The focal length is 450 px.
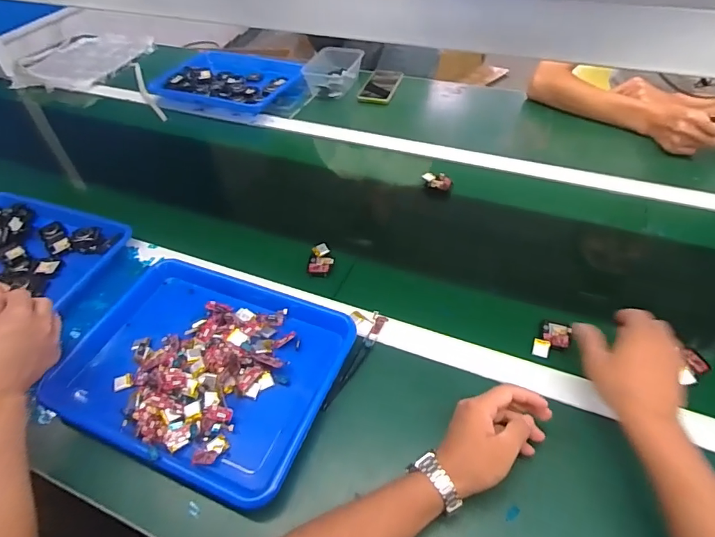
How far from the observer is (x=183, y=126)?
1.30 m

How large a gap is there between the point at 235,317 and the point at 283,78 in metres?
0.68

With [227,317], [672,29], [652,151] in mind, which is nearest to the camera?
[672,29]

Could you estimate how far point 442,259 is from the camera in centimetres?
134.1

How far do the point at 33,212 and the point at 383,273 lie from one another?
618mm

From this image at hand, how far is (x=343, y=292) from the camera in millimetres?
647

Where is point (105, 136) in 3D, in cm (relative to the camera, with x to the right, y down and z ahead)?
(-92.2, -48.2, 162.8)

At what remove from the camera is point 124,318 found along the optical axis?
61.0 centimetres

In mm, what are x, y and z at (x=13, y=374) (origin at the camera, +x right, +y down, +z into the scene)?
(-349, 108, 451)

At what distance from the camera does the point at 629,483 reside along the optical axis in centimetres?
43.6

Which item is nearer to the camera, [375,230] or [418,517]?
[418,517]

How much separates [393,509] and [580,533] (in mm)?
187

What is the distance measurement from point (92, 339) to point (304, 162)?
1.25 meters

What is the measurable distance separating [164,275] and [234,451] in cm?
28.7

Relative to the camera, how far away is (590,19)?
1.011 feet

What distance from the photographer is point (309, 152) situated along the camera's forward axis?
1.66 metres

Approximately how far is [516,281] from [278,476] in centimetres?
101.0

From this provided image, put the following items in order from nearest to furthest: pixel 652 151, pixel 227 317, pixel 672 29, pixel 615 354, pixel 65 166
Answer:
1. pixel 672 29
2. pixel 615 354
3. pixel 227 317
4. pixel 652 151
5. pixel 65 166

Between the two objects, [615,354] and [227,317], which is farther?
[227,317]

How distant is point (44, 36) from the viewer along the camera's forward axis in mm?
1719

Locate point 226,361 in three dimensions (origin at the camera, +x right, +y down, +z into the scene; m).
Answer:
(-0.157, 0.111, 0.532)

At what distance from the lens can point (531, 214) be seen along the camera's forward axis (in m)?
1.23
